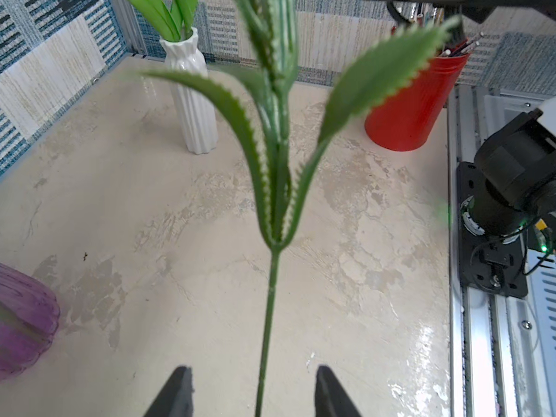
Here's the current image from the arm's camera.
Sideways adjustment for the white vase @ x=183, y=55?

left by 9.6 centimeters

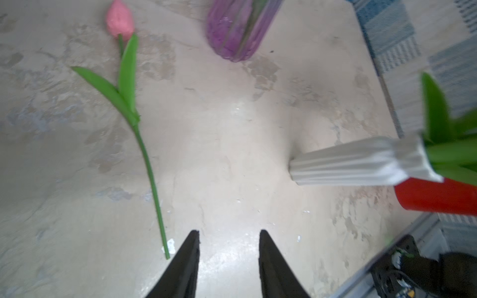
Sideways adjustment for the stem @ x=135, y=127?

left by 13.1 centimeters

